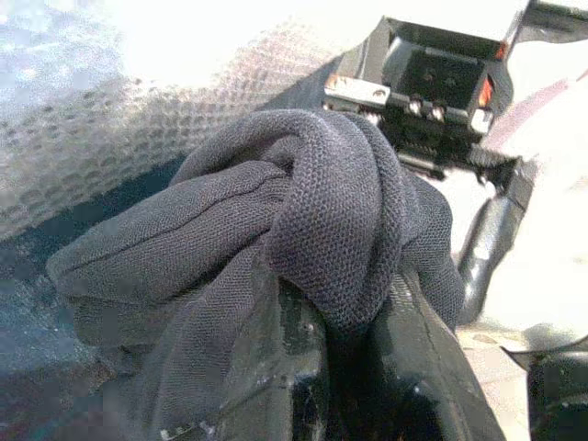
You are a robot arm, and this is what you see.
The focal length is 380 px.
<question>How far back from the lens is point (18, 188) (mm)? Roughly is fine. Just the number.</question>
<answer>140</answer>
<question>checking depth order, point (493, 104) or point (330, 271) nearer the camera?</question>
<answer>point (330, 271)</answer>
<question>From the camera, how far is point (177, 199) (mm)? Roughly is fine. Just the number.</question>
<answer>110</answer>
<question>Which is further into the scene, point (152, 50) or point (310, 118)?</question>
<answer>point (152, 50)</answer>
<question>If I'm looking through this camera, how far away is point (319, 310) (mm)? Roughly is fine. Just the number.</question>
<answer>65</answer>
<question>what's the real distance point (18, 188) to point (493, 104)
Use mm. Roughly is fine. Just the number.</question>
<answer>183</answer>
